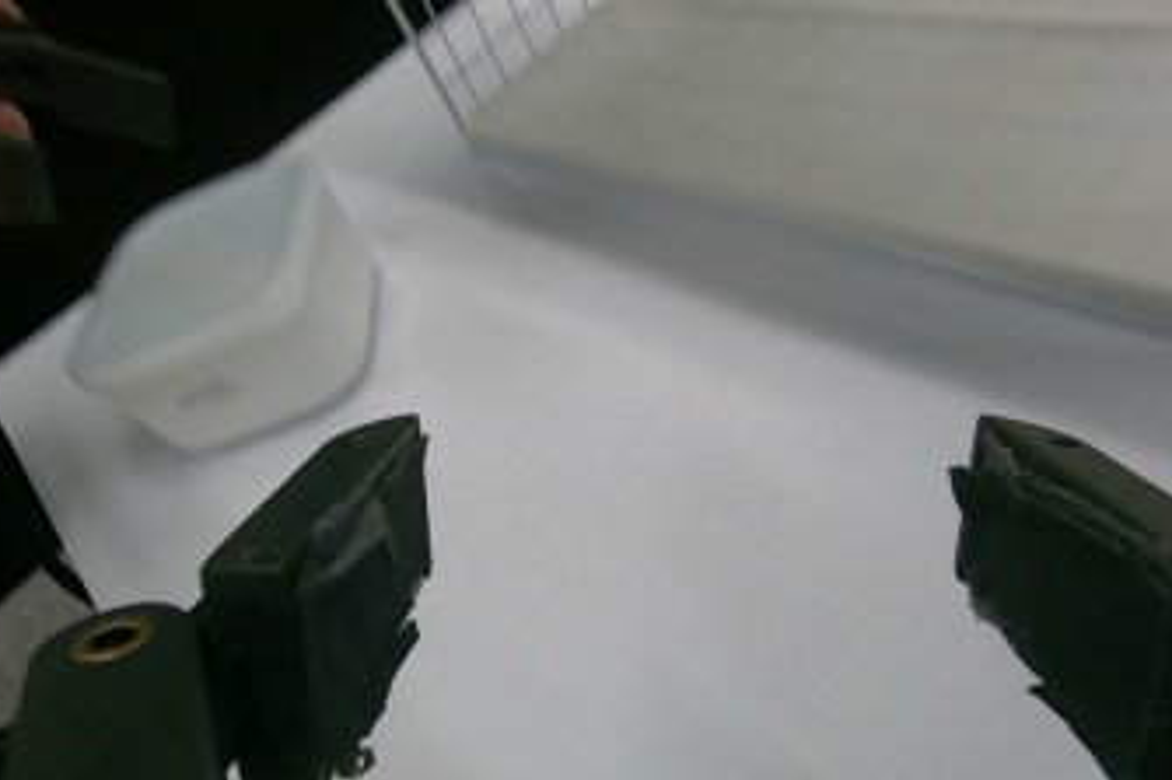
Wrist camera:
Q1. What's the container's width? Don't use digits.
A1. one hundred thirty-two millimetres

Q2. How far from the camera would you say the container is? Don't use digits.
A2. two hundred ninety-five millimetres

